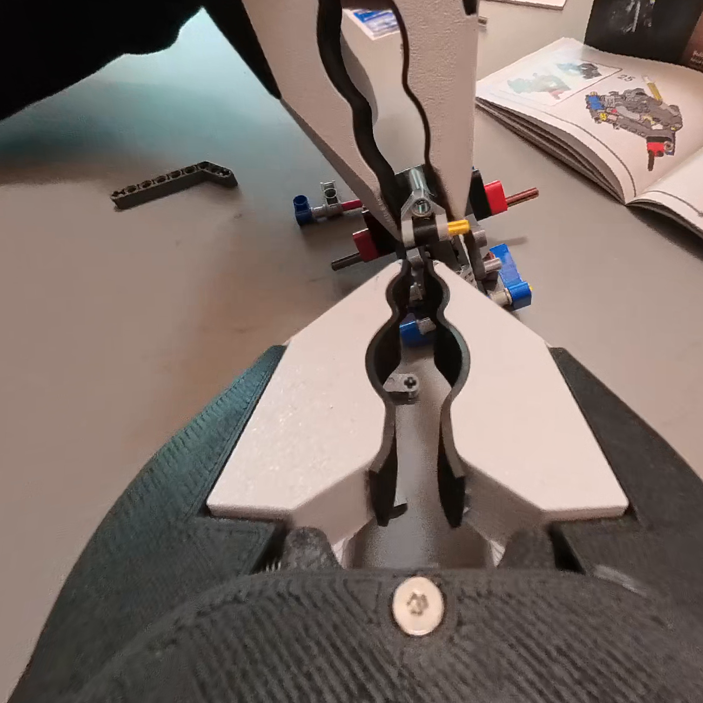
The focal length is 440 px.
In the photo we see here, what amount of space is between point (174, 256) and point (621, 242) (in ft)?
0.744

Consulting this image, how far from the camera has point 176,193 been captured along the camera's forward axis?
258mm

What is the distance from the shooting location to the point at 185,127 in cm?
28.5

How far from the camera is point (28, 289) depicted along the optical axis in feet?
0.790

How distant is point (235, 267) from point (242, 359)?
5.3 centimetres

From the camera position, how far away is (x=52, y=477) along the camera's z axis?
19.3 cm

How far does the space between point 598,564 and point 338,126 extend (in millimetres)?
138

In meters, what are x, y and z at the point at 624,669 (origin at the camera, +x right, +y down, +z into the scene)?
(0.029, 0.032, 0.045)

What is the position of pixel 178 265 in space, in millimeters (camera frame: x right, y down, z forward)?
(-84, -46, 233)

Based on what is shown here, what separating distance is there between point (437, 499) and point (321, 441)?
99mm

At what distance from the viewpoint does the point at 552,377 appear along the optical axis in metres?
0.083

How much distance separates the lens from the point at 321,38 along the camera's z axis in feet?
0.425

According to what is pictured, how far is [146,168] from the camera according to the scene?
0.891 feet

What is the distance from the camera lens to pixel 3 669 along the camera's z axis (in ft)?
0.548

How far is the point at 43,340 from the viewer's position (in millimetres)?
225

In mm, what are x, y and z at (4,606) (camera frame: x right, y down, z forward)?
(-111, 82, 175)
